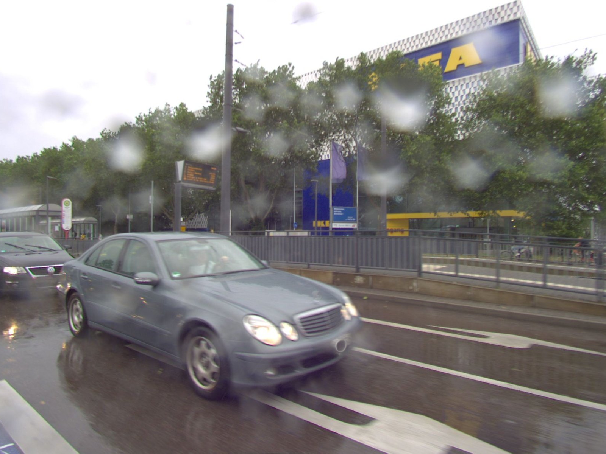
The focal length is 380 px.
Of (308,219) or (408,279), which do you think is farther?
(308,219)

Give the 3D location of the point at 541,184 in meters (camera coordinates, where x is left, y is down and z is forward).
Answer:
(-18.02, -3.15, 30.20)

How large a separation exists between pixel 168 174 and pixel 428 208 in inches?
1400

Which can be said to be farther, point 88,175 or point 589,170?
point 88,175

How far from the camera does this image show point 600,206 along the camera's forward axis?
32584 mm

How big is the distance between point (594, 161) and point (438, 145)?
40.8 feet

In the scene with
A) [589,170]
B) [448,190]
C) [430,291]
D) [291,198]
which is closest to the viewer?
[430,291]

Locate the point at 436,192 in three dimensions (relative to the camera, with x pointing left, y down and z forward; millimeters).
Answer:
(-13030, -3289, 38247)

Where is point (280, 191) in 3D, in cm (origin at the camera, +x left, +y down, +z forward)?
(250, -381, 4162)

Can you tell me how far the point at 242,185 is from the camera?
1742 inches

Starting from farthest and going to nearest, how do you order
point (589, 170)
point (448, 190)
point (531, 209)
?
point (448, 190) > point (531, 209) > point (589, 170)

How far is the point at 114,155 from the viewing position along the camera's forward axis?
4717cm

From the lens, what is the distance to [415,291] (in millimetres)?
7835

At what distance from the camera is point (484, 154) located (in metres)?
36.1

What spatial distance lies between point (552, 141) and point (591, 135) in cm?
245

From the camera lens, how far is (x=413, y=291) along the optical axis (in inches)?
309

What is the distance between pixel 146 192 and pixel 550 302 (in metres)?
56.5

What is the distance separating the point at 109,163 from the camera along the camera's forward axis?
156 feet

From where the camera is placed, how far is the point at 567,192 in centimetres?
3070

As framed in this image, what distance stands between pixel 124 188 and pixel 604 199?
5908 cm

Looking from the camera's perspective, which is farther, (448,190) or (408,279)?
(448,190)

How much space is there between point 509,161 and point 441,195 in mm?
6383

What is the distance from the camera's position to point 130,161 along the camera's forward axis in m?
48.4
